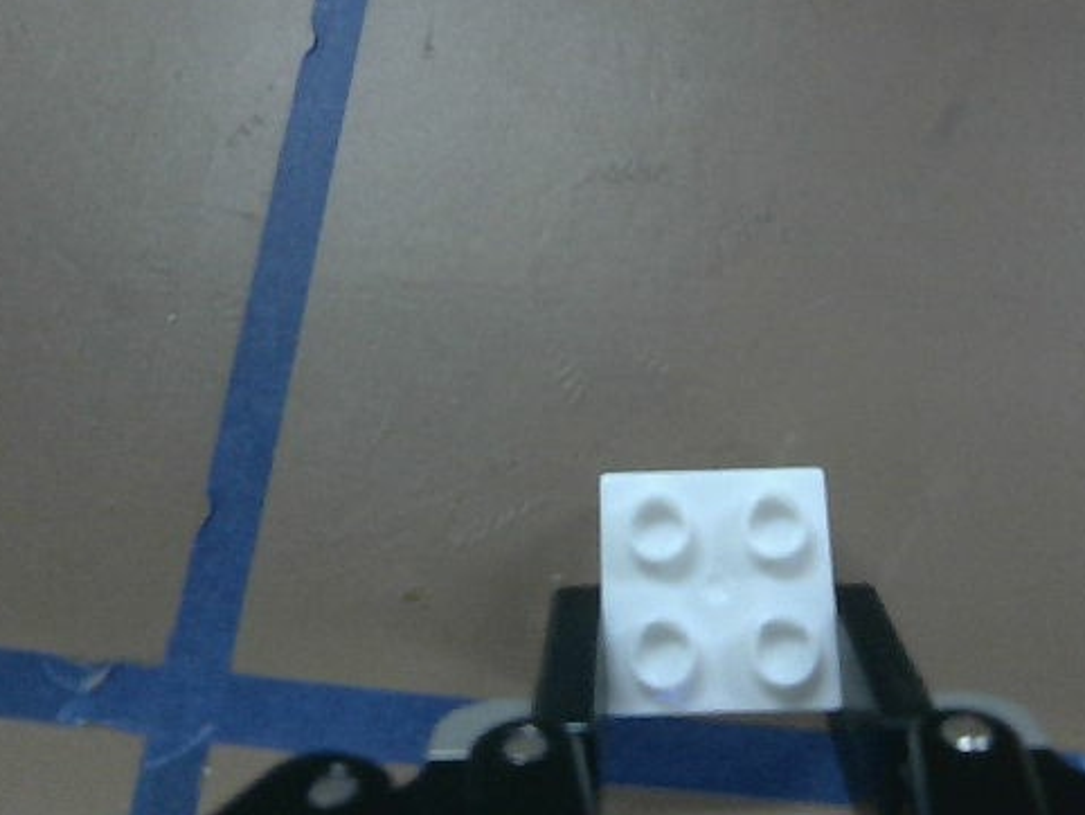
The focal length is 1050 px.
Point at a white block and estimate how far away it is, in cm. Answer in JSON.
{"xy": [719, 613], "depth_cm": 14.1}
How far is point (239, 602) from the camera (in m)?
0.163
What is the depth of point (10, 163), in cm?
18.7
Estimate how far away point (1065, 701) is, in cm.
15.7
